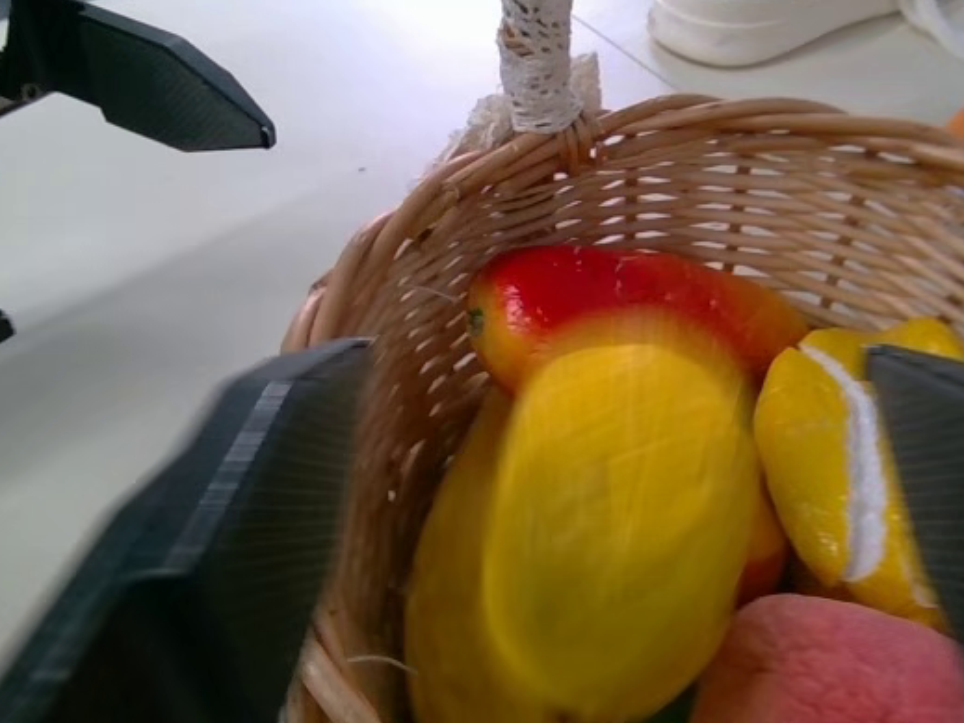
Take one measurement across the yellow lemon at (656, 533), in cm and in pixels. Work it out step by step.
Physical size: about 5.0 cm
Edge pixels: (498, 478), (743, 564)
Apparent size = sqrt((743 - 498)^2 + (564 - 478)^2) = 260 px
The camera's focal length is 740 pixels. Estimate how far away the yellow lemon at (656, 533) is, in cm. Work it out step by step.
Distance = focal length * physical size / apparent size = 740 * 5.0 / 260 = 14.2 cm
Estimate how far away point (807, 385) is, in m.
0.20
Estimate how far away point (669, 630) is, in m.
0.13
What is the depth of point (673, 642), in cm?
13.0
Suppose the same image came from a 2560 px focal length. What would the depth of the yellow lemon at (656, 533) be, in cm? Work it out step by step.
Distance = focal length * physical size / apparent size = 2560 * 5.0 / 260 = 49.2 cm
